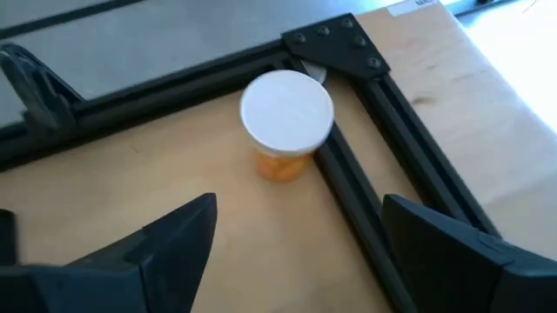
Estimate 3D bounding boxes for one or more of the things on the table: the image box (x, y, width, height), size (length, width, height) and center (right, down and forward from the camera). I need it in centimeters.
1. orange pill bottle: [240, 70, 94, 112], [4.4, 4.3, 6.7], [0.3, -1.0, 16.6] cm

